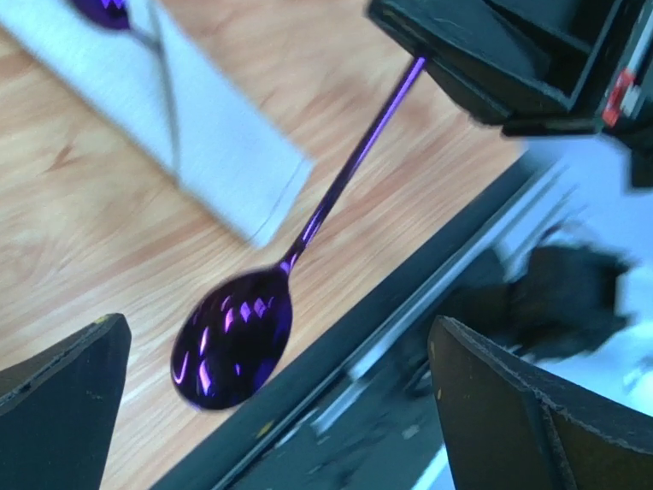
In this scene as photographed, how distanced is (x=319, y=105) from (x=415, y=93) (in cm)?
13.9

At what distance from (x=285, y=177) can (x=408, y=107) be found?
0.207 metres

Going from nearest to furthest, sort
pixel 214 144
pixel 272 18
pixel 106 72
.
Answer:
1. pixel 106 72
2. pixel 214 144
3. pixel 272 18

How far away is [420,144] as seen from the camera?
0.570 m

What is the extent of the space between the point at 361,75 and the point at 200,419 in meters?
0.346

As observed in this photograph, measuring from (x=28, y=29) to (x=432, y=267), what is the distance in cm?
38.9

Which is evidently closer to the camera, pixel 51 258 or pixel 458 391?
pixel 458 391

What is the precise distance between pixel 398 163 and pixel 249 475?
1.032 feet

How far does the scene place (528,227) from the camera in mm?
666

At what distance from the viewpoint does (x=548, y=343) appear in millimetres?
452

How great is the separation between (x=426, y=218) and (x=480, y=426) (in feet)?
1.475

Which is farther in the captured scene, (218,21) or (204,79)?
(218,21)

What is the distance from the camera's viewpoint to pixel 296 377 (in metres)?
0.420

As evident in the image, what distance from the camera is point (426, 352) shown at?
504 mm

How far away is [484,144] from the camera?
0.645 m

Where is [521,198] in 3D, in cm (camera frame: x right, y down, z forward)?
(22.6, -5.3, 66.9)

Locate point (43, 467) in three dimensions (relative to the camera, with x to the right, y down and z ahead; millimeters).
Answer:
(-49, 39, 91)

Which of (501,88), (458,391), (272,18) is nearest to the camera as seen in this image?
(458,391)

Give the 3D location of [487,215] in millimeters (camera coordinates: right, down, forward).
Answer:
(174, -31, 623)

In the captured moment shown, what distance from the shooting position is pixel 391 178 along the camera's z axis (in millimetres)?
531

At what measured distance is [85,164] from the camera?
13.57 inches

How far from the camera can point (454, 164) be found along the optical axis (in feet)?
1.970
